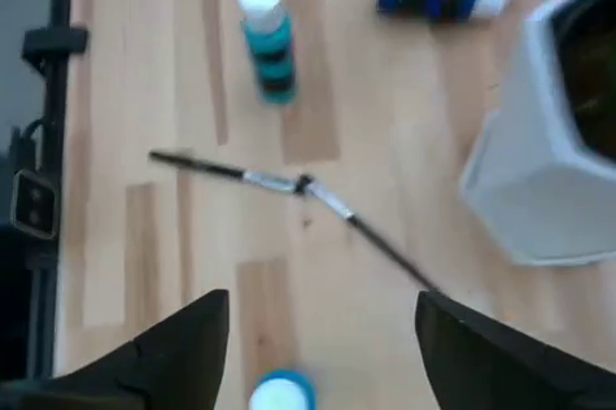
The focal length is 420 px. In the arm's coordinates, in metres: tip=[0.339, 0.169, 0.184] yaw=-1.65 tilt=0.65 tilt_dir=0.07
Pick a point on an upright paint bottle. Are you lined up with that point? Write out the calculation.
Upright paint bottle: at (283, 402)
Going straight down, the gripper lands at: (328, 338)
Offset right in the picture ≈ -0.021 m
Offset up in the picture ≈ -0.033 m
Picture right, in the arm's axes = (cos(yaw), sin(yaw)) = (cos(-1.65), sin(-1.65)) = (-0.079, -0.997)
Picture up, in the arm's axes = (-sin(yaw), cos(yaw)) = (0.997, -0.079)
Move = offset right × picture right + offset up × picture up = -0.021 × (-0.079, -0.997) + (-0.033) × (0.997, -0.079) = (-0.031, 0.024) m
Target = tip + move = (0.339, 0.169) + (-0.031, 0.024) = (0.308, 0.193) m
Length of the move = √((-0.031)² + 0.024²) = 0.039 m
Lined up (within 0.02 m)? 0.039 ≥ 0.02, so no
